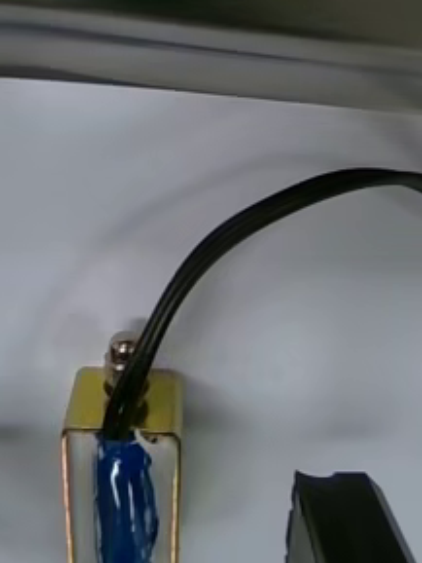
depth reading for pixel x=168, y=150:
99 millimeters.
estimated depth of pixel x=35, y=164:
98 millimeters.
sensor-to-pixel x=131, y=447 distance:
104 millimeters.
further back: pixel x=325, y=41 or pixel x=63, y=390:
Pixel x=63, y=390.
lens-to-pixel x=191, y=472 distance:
124 millimeters.
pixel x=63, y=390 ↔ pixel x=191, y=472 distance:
24 millimeters.
